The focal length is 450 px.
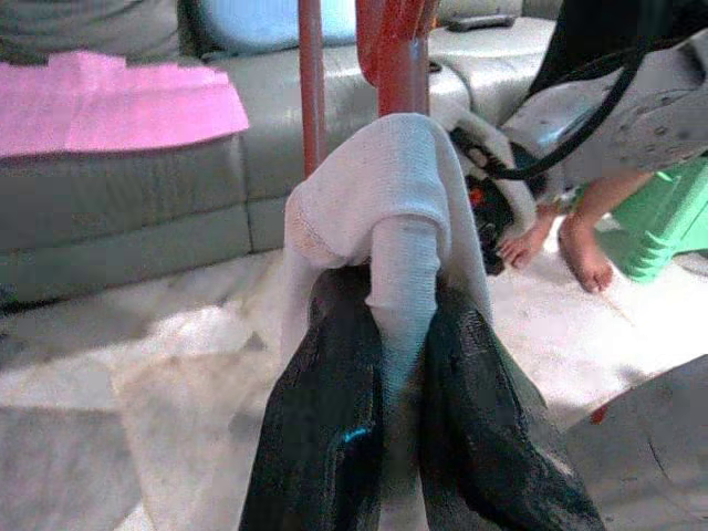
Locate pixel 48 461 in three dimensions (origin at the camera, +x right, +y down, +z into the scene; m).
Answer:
(-0.569, 0.362, 0.818)

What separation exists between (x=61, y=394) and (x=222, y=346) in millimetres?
330

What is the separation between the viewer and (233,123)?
2.871 feet

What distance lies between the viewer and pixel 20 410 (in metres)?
0.882

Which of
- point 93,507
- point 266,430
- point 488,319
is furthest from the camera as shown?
point 93,507

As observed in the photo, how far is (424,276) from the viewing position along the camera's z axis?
0.240 ft

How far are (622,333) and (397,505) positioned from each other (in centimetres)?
121.9

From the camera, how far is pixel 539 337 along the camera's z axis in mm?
1071

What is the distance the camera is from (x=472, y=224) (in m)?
0.086

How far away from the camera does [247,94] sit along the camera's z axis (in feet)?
3.221

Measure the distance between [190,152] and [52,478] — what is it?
0.648 meters

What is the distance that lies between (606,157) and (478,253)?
230mm

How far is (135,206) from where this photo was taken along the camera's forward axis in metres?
0.900

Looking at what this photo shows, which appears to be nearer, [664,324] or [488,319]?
[488,319]

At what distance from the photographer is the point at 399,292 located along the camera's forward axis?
0.072 metres

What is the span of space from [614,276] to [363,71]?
135.1 cm

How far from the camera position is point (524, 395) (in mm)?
61

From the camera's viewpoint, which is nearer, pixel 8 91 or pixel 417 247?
pixel 417 247

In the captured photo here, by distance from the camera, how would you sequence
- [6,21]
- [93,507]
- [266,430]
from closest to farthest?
[266,430] → [93,507] → [6,21]

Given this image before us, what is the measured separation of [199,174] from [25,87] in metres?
0.408

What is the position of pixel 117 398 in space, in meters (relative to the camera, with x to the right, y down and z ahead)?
(-0.489, 0.272, 0.908)

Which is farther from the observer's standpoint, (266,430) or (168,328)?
(168,328)

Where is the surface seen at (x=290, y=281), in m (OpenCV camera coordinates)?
(-0.015, 0.004, 0.103)
